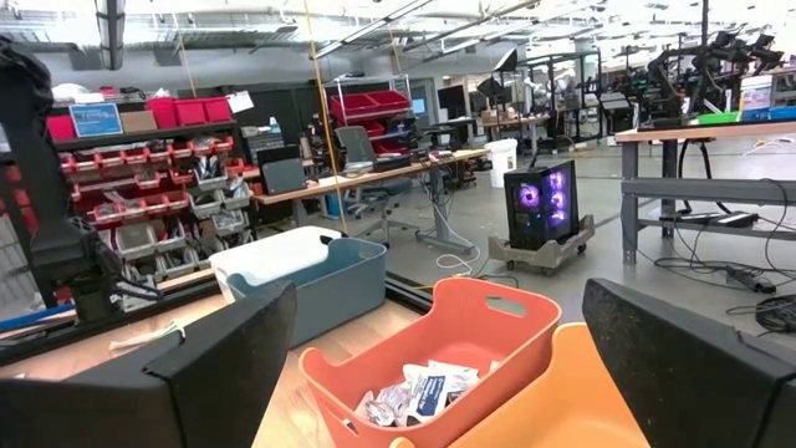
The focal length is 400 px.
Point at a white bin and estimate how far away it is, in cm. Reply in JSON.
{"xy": [280, 254], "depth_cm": 69.8}
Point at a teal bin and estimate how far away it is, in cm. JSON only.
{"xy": [341, 284], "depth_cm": 52.3}
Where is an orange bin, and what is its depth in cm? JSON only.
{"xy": [470, 335], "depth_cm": 43.6}
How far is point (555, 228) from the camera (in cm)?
258.5
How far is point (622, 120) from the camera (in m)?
4.267
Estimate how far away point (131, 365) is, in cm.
6.1
